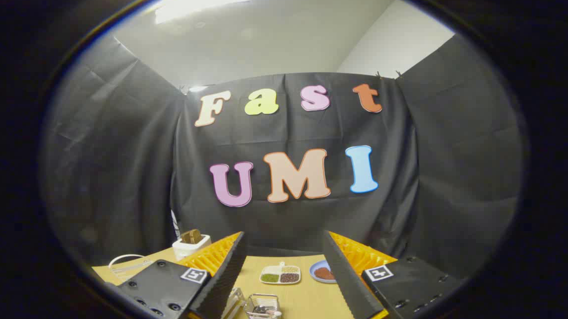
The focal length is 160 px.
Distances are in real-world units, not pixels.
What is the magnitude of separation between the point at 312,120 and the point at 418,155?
0.761 meters

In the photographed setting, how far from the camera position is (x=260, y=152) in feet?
3.043

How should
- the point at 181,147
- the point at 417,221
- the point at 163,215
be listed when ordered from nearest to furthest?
the point at 417,221, the point at 163,215, the point at 181,147

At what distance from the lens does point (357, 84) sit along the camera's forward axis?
1024mm

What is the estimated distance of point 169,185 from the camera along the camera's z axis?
36.18 inches

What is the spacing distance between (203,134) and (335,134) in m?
0.856

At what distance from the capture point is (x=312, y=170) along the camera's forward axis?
0.869 meters

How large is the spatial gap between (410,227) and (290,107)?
115.7 centimetres

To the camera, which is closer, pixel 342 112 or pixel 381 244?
pixel 381 244

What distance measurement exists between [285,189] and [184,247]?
1.980 feet

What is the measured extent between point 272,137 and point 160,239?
1.066 metres

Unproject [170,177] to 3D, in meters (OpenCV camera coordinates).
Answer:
(-0.800, 0.130, 0.936)

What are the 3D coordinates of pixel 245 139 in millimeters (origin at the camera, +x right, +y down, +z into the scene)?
(-232, -138, 960)

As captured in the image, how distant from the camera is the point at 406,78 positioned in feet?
2.758

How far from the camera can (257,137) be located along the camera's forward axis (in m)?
0.957

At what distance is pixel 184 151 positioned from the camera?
3.215 ft

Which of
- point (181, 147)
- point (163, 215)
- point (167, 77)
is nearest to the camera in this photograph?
point (163, 215)

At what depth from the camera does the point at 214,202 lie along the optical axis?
876 millimetres

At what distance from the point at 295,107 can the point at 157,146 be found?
98.1 cm

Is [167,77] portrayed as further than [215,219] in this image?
Yes

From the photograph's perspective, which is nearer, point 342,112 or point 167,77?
point 342,112

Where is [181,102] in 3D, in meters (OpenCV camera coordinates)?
(-0.871, -0.580, 1.109)

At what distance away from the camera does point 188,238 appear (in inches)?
20.03
